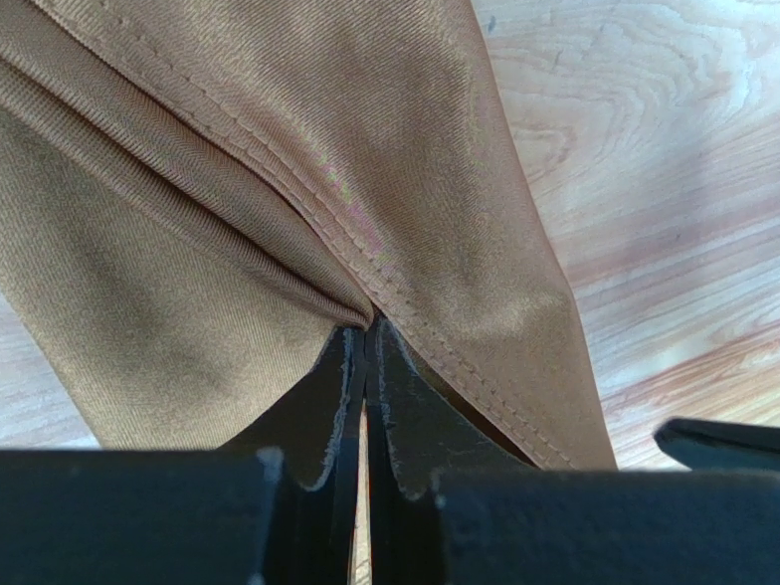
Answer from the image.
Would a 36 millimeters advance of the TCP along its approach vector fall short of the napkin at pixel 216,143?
no

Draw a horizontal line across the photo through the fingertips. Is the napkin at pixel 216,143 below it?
no

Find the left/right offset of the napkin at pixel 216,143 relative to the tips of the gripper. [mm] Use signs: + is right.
-29

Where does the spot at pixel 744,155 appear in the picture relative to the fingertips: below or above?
above

